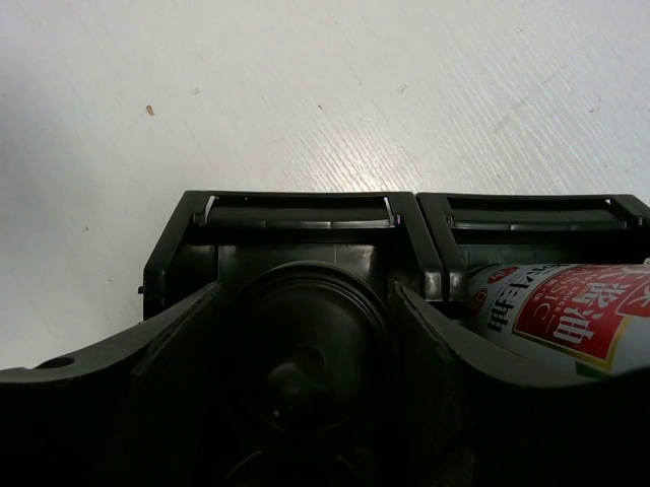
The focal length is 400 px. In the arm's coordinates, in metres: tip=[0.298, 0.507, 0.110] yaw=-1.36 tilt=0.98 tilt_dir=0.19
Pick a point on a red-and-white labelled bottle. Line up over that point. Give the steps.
Red-and-white labelled bottle: at (570, 317)
Spot straight below the gripper: (308, 293)
Gap right in the image ~ 0.080 m
Gap up in the image ~ -0.006 m
Image right, in the arm's axes = (cos(yaw), sin(yaw)) = (cos(-1.36), sin(-1.36)) = (0.209, -0.978)
Image up, in the arm's axes = (-sin(yaw), cos(yaw)) = (0.978, 0.209)
Move = gap right * image right + gap up * image up = 0.080 * (0.209, -0.978) + (-0.006) * (0.978, 0.209) = (0.011, -0.079) m
Target = tip + move = (0.298, 0.507) + (0.011, -0.079) = (0.309, 0.428) m
Distance to move = sqrt(0.011**2 + (-0.079)**2) = 0.080 m
Lined up to begin with (within 0.02 m)? 0.080 >= 0.02, so no
